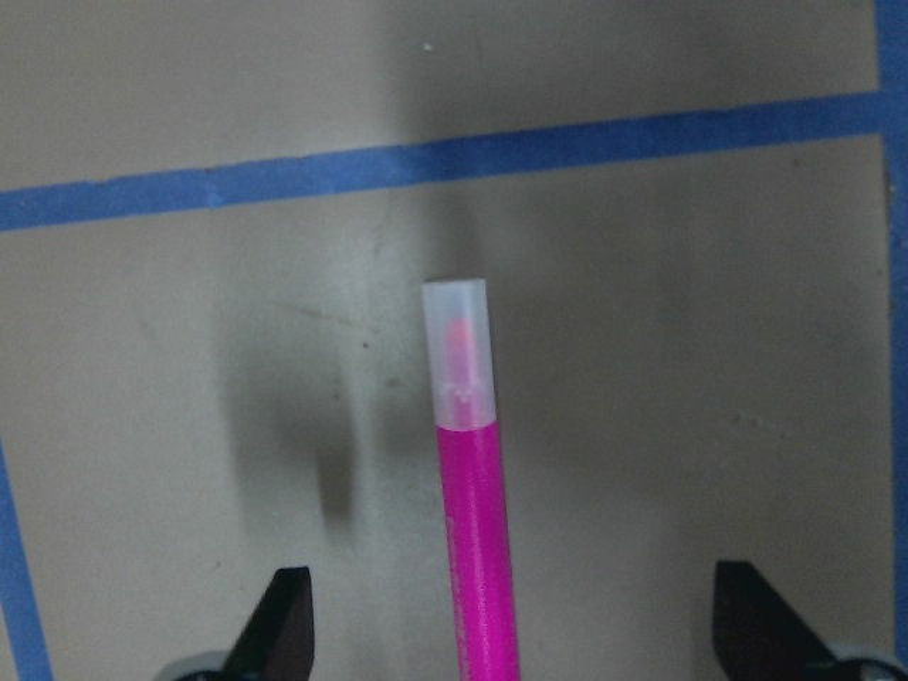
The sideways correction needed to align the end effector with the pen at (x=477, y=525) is 0.7 cm left.
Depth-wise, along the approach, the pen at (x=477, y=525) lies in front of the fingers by 1.2 cm.
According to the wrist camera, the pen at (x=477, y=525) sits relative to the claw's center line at 0.9 cm up.
